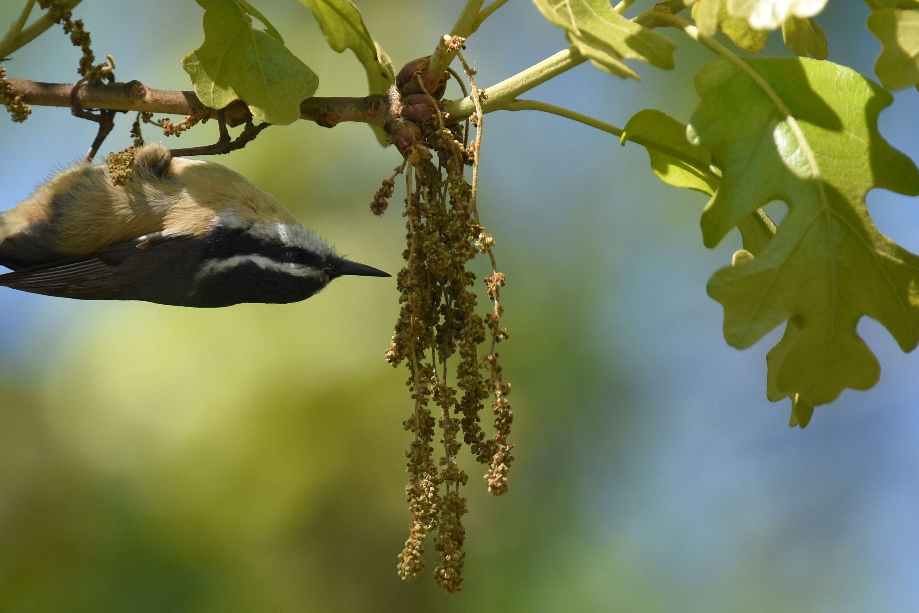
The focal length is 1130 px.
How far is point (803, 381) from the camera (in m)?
0.20
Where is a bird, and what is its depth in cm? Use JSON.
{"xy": [150, 237], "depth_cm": 27.1}
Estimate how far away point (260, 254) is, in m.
0.28
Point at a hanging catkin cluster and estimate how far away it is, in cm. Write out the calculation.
Position in the image: (444, 342)
Edge pixels: (422, 77), (451, 590)
Size in the image = √((451 − 422)² + (590 − 77)²) = 514 px
Real size ≈ 9.7 cm
Distance from the camera = focal length × real size ÷ size in the image = 1130 × 9.7 ÷ 514 = 21.3 cm
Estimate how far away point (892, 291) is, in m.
0.20
